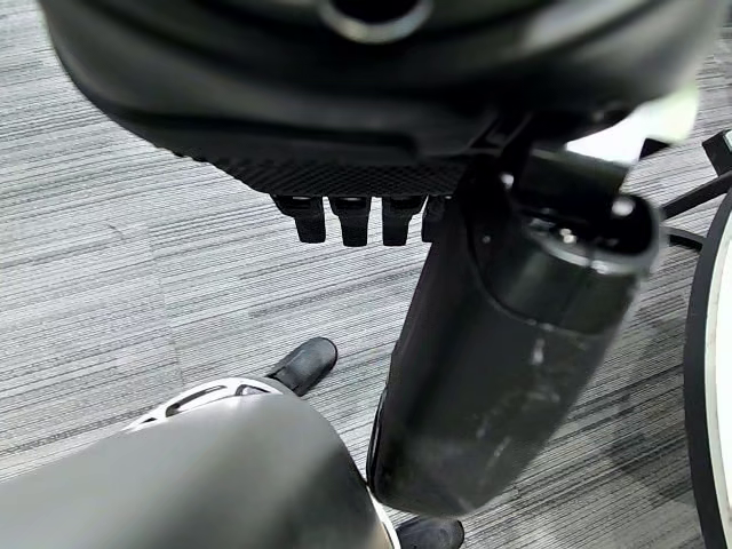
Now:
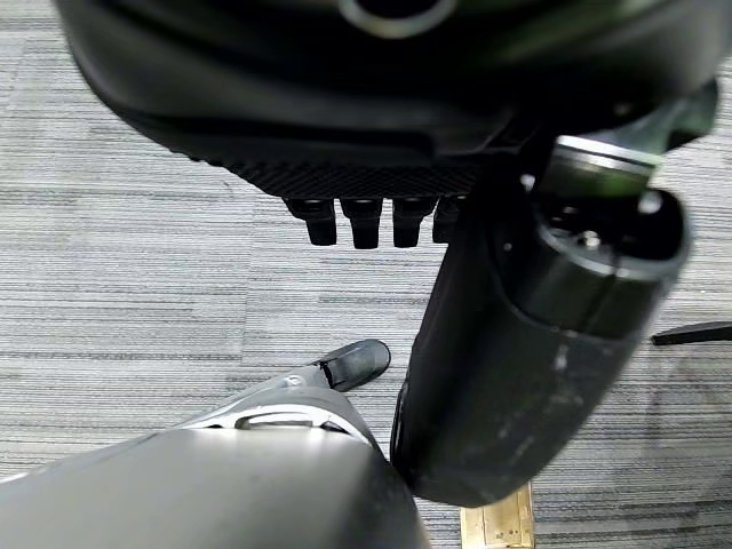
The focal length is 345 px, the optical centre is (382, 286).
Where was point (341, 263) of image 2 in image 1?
[261, 274]
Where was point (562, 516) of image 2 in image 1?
hidden
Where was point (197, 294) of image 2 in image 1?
[117, 349]
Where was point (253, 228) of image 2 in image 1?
[156, 264]
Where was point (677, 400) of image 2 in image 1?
hidden
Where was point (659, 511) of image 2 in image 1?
[599, 403]
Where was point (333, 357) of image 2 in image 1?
[281, 366]
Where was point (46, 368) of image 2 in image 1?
out of view
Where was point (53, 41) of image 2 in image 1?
out of view
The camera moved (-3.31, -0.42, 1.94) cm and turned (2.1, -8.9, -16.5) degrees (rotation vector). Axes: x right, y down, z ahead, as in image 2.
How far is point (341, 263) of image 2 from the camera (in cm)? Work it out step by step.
Match in image 1: (261, 274)
Lens distortion: small
Corrected for the turn = (261, 274) rotated by (-2.1, 8.9, 16.5) degrees = (324, 262)
Disparity in x = 324 − 341 = -17 px
Pixels from centre = 324 − 382 = -58 px
Depth = (focal length × move right − pixels from centre × move ahead) ÷ disparity = (345 × (-3.31) − (-58) × 1.94) ÷ (-17) = (-1141.95 − (-112.52)) ÷ (-17) = -1029.43 ÷ (-17) = 60.6 cm
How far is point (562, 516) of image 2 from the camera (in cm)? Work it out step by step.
Match in image 1: hidden, so can't triangulate
Depth ≈ 55.1 cm
